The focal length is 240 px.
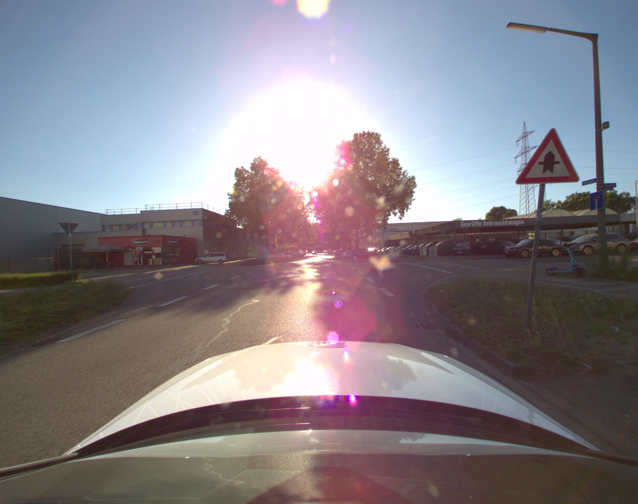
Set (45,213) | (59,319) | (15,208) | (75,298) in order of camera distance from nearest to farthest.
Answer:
(59,319) < (75,298) < (15,208) < (45,213)

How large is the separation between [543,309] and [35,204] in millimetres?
60362

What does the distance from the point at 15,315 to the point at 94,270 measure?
29250mm

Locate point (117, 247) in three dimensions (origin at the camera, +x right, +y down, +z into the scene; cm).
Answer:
(-2564, -39, 2977)

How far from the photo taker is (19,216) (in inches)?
1401

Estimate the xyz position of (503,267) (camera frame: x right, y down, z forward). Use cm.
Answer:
(1075, 98, 1424)

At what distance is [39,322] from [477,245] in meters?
32.0

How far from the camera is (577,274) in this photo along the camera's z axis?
8.57 meters

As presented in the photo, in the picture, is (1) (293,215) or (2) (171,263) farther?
(1) (293,215)

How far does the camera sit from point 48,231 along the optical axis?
3938 cm

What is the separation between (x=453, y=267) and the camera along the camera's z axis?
1519 cm

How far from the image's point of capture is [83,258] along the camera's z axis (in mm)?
27865

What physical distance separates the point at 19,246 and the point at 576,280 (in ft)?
198

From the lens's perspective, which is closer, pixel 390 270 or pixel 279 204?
pixel 390 270

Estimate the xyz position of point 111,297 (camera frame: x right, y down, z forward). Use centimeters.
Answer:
(-750, 163, 843)

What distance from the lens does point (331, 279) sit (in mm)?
11838

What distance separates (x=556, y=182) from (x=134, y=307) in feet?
34.6

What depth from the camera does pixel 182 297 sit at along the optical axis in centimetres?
890

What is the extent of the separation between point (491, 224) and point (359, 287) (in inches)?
1068

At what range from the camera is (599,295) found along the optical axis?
5641 mm

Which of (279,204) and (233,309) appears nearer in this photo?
(233,309)

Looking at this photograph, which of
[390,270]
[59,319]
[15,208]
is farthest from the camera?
[15,208]

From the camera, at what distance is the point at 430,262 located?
20.2 m
